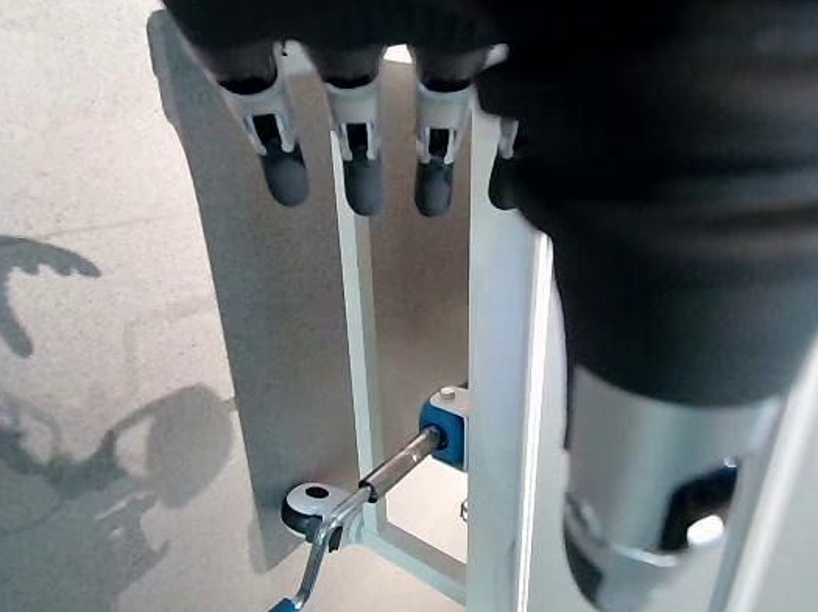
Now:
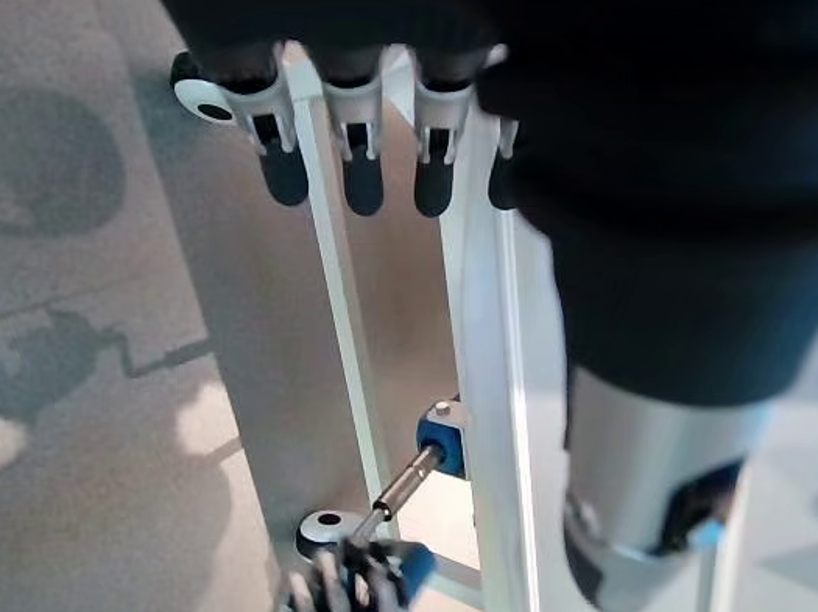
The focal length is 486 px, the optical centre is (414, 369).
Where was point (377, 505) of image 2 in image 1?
[364, 483]
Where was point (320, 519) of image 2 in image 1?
[307, 491]
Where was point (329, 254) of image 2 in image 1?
[346, 219]
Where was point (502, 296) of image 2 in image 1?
[526, 276]
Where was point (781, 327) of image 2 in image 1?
on the gripper
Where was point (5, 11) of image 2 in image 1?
out of view
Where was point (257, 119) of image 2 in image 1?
on the gripper
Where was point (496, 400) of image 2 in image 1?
[505, 388]
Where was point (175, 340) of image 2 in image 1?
[178, 291]
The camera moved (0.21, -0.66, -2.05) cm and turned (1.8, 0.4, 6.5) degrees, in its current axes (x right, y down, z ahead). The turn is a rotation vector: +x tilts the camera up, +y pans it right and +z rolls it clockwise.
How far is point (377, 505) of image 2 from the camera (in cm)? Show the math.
Match in image 1: (364, 483)
Lens distortion: small
Corrected for the turn = (364, 483) rotated by (-1.8, -0.4, -6.5) degrees = (374, 504)
Shift in x = 374 - 377 = -3 px, too small to triangulate
Depth by eye: about 40.6 cm
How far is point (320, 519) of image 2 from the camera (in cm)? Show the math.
Match in image 1: (307, 491)
Lens distortion: small
Corrected for the turn = (307, 491) rotated by (-1.8, -0.4, -6.5) degrees = (318, 519)
Shift in x = 318 - 320 = -2 px, too small to triangulate
Depth by eye: about 89.6 cm
